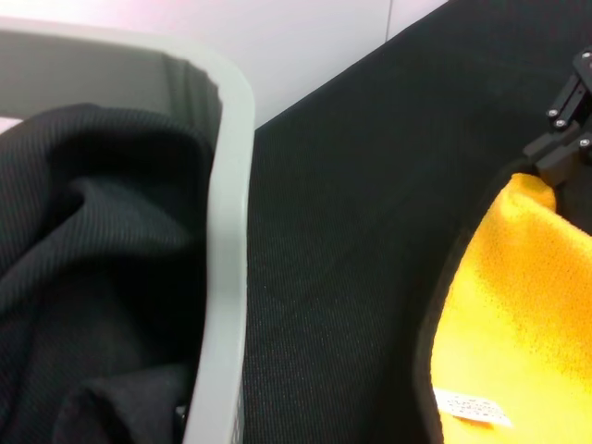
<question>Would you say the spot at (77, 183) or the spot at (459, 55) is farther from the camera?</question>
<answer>Looks like the spot at (459, 55).</answer>
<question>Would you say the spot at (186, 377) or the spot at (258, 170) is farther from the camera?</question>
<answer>Looks like the spot at (258, 170).</answer>
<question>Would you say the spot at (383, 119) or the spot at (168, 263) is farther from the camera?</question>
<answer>Looks like the spot at (383, 119).</answer>
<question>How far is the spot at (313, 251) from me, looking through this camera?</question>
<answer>14.5in from the camera.</answer>
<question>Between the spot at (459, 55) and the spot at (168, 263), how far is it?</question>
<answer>It comes to 18.5in.</answer>
